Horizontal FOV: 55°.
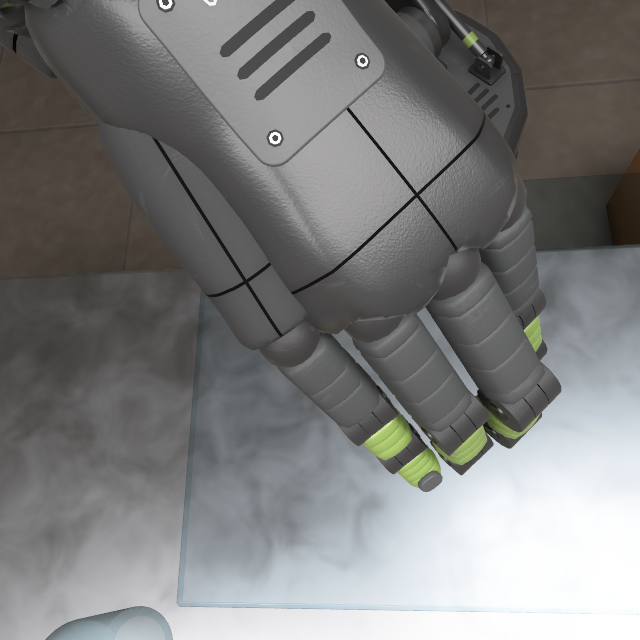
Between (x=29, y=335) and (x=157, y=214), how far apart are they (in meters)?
0.544

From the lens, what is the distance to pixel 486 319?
0.147m

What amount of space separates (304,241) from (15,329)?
0.575m

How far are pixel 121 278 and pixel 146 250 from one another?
0.886 metres

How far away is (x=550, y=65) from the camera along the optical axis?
1503 millimetres

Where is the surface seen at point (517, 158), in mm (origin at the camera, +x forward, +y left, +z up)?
(1426, -459, 375)

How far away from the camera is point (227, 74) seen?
0.118 m

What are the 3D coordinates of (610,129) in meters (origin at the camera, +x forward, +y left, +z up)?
(1.421, -0.672, 0.441)

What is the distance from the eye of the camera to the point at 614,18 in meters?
1.527

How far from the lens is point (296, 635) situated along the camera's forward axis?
0.487 metres

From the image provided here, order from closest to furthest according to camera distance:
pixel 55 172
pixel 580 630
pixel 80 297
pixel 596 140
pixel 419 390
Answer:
pixel 419 390 → pixel 580 630 → pixel 80 297 → pixel 596 140 → pixel 55 172

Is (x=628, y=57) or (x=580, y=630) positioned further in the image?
(x=628, y=57)

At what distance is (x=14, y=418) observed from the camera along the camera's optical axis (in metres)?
0.582

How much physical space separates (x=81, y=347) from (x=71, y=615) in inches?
9.35

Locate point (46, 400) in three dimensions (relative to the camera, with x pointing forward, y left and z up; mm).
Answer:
(585, 260, -77)

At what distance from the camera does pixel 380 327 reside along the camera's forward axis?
13.7 centimetres

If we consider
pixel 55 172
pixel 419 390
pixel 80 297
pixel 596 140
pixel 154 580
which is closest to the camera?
pixel 419 390

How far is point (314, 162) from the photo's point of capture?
124 mm

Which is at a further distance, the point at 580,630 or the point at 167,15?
the point at 580,630

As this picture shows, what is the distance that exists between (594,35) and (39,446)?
5.135ft

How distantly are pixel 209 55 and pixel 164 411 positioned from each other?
1.589 feet

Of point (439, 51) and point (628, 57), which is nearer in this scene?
point (439, 51)

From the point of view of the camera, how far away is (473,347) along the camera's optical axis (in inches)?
5.92
